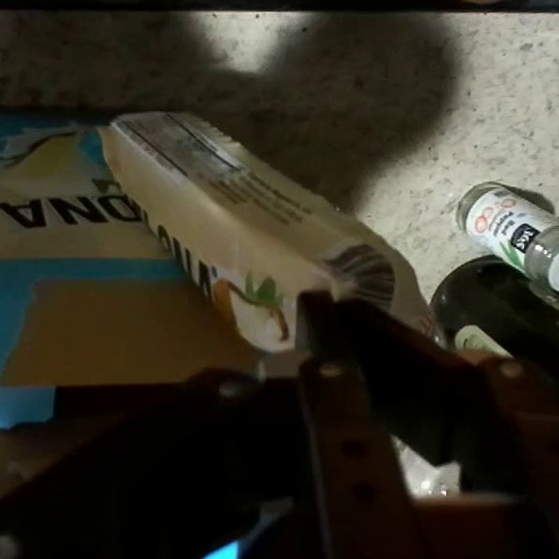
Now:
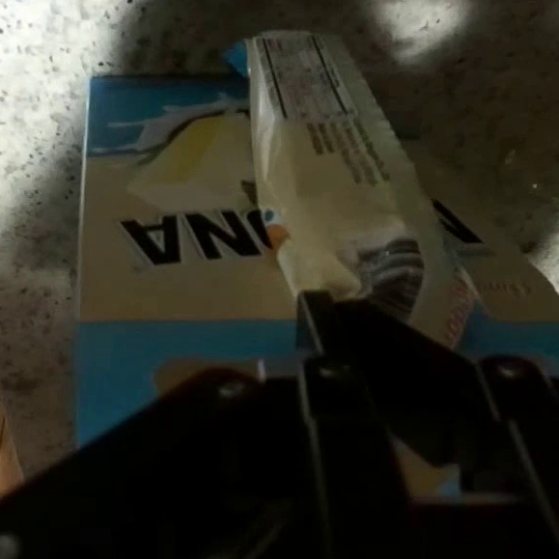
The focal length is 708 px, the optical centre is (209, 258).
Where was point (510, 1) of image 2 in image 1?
[307, 68]
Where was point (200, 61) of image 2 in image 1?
[53, 97]
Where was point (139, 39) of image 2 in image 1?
[0, 77]
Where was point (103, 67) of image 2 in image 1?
out of view
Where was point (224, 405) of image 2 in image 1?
on the gripper
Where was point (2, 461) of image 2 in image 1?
out of view
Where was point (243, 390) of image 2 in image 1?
on the gripper
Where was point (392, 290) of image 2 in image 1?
moved
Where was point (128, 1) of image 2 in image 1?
out of view
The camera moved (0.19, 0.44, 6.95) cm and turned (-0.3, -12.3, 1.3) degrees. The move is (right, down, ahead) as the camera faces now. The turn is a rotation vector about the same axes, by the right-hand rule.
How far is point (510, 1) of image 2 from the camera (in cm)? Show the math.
In image 1: (307, 68)
Lens distortion: small
With the camera's turn undone = (307, 68) rotated by (0.3, 12.3, -1.3) degrees = (465, 49)
Parallax in y = 49 - 1 = 48 px
Pixels from centre = 49 - 258 = -209 px
Depth = (focal length * move down - pixels from centre * move ahead) / parallax = (708 * 0.44 - (-209) * 6.95) / 48 = (311.52 - (-1452.55)) / 48 = 1764.07 / 48 = 36.8 cm
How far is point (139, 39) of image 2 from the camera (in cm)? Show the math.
In image 1: (0, 77)
Lens distortion: small
With the camera's turn undone = (0, 77) rotated by (0.3, 12.3, -1.3) degrees = (154, 83)
Parallax in y = 83 - 39 = 44 px
Pixels from centre = 83 - 258 = -175 px
Depth = (focal length * move down - pixels from centre * move ahead) / parallax = (708 * 0.44 - (-175) * 6.95) / 44 = (311.52 - (-1216.25)) / 44 = 1527.77 / 44 = 34.7 cm
